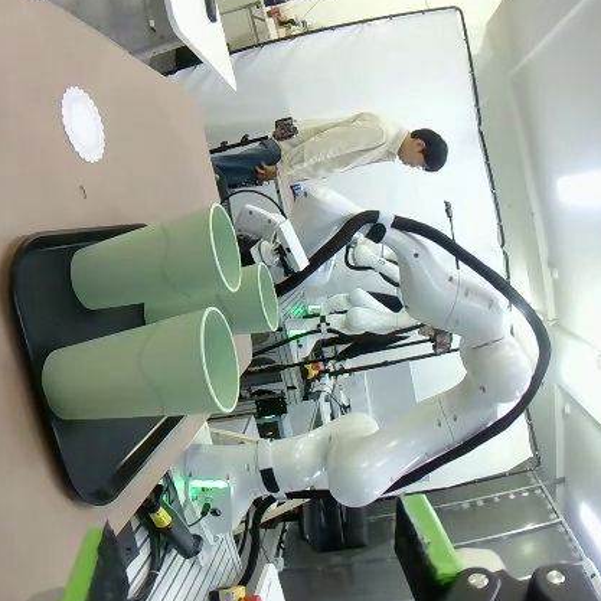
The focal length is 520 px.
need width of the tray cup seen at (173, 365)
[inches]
About 2.8 inches.

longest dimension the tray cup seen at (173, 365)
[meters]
About 0.168 meters.

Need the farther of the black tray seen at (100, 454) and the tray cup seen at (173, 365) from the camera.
The black tray.

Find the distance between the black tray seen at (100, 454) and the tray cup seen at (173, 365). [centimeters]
About 17.8 centimeters.

